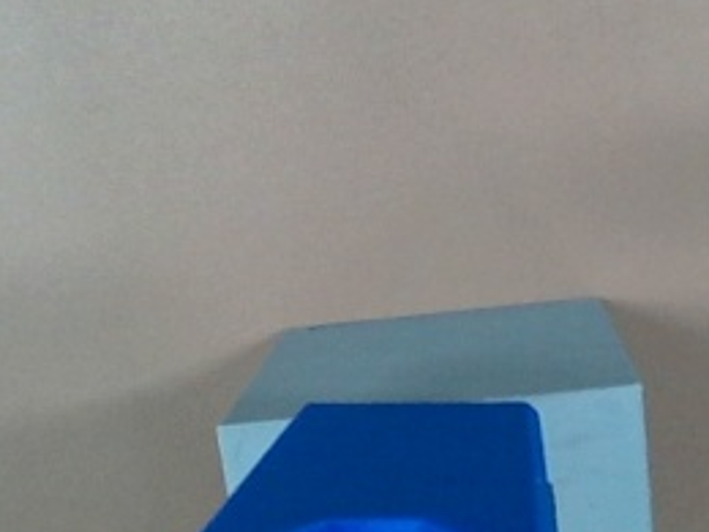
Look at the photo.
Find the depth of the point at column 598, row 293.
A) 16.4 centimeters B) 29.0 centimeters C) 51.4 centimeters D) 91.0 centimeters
B) 29.0 centimeters
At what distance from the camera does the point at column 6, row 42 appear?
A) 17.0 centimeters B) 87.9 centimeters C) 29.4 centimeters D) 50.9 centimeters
C) 29.4 centimeters
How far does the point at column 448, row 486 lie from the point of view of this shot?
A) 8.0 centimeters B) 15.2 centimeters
B) 15.2 centimeters
